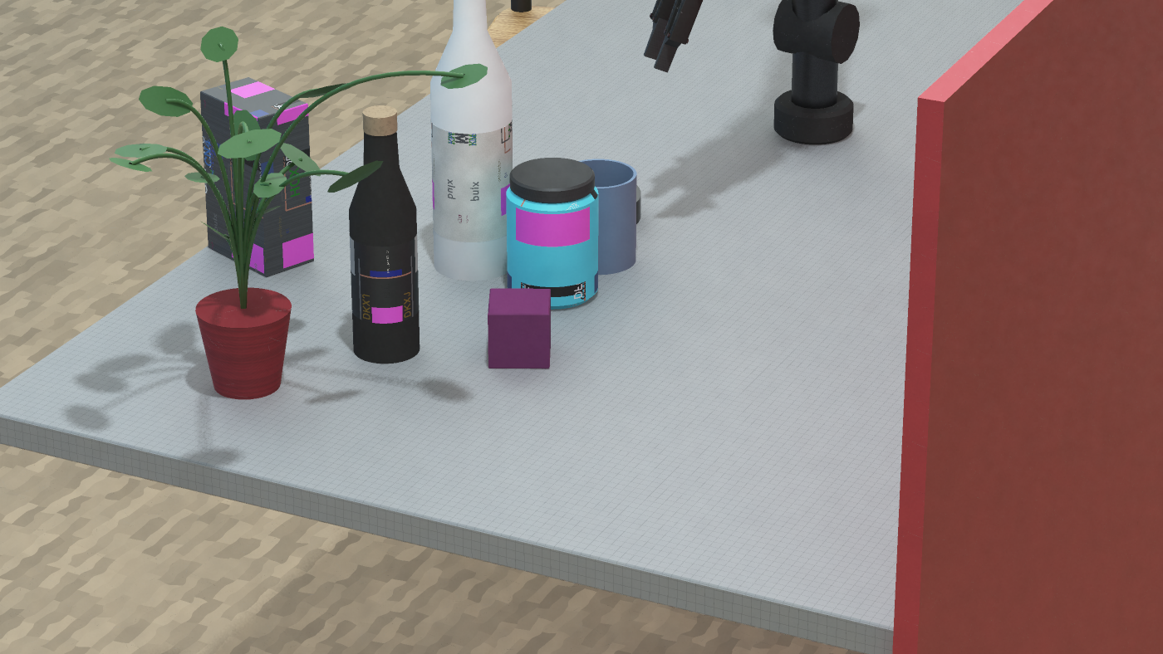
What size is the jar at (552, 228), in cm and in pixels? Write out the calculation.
True size ≈ 14.0 cm
Opposite edges: (552, 158), (552, 309)
Size in the image = 309 − 158 = 151 px
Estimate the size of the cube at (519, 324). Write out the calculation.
True size ≈ 7.2 cm
Opposite edges: (519, 289), (519, 368)
Size in the image = 368 − 289 = 79 px
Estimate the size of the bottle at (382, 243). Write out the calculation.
True size ≈ 23.7 cm
Opposite edges: (379, 105), (386, 362)
Size in the image = √((386 − 379)² + (362 − 105)²) = 257 px
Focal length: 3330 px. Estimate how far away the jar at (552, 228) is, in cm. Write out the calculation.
Depth = focal length × true size / size in the image = 3330 × 14.0 / 151 = 308.7 cm
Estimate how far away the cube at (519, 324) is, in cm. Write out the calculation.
Depth = focal length × true size / size in the image = 3330 × 7.2 / 79 = 303.5 cm
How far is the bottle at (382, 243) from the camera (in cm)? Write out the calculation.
Depth = focal length × true size / size in the image = 3330 × 23.7 / 257 = 307.1 cm
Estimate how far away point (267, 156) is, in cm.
310.6
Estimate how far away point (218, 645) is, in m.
3.877
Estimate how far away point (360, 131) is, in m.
5.323
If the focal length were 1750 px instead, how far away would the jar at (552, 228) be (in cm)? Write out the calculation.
Depth = focal length × true size / size in the image = 1750 × 14.0 / 151 = 162.3 cm
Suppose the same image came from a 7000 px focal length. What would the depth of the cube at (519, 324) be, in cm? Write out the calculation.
Depth = focal length × true size / size in the image = 7000 × 7.2 / 79 = 638.0 cm
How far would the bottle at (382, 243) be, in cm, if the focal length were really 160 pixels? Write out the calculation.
Depth = focal length × true size / size in the image = 160 × 23.7 / 257 = 14.8 cm
